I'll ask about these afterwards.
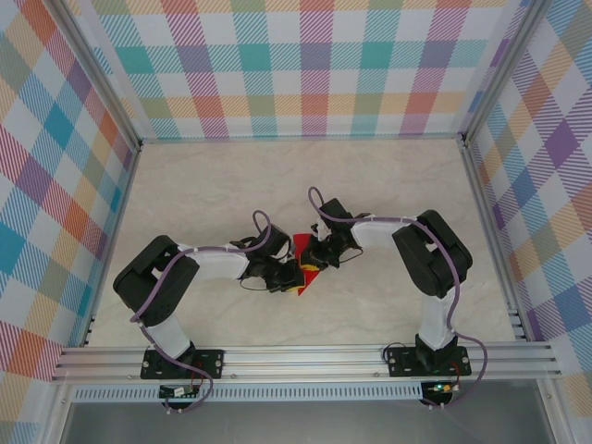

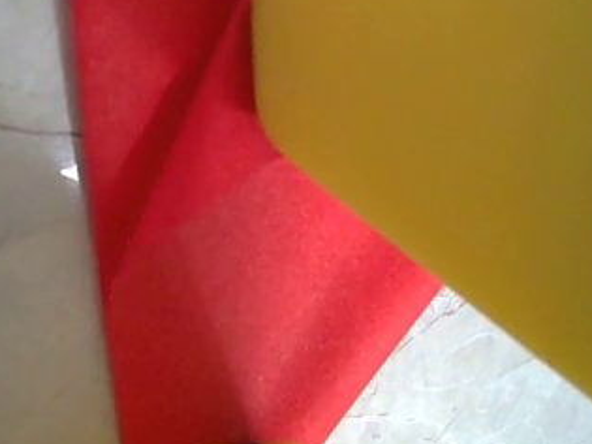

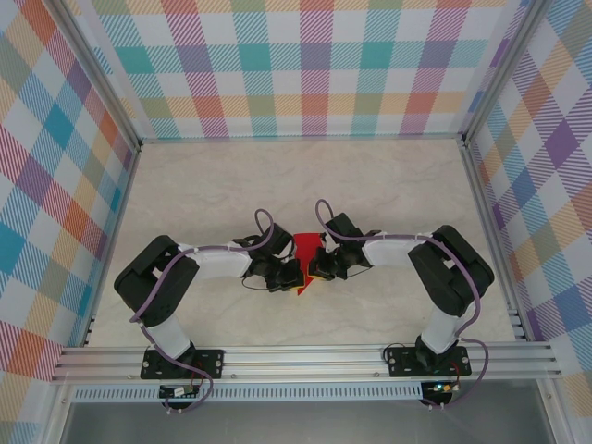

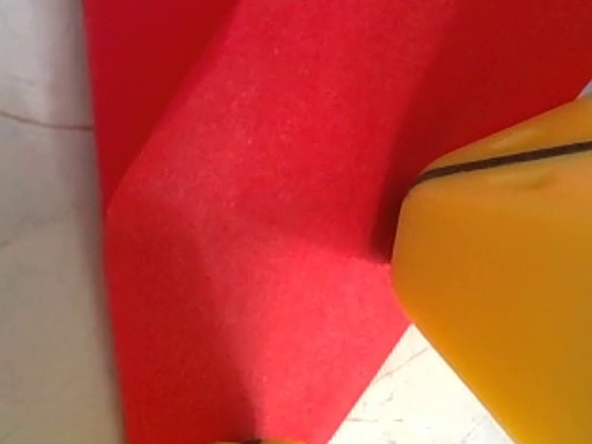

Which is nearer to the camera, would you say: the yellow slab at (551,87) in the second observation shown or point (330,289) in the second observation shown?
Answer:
The nearer to the camera, of the yellow slab at (551,87) in the second observation shown and point (330,289) in the second observation shown, is the yellow slab at (551,87) in the second observation shown.
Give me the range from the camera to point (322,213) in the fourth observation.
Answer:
Measured from the camera, point (322,213) in the fourth observation is 8.1 cm away.
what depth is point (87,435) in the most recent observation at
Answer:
The depth of point (87,435) in the most recent observation is 7.5 cm.
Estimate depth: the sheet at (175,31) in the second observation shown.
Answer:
The distance from the camera to the sheet at (175,31) in the second observation shown is 6.0 cm.
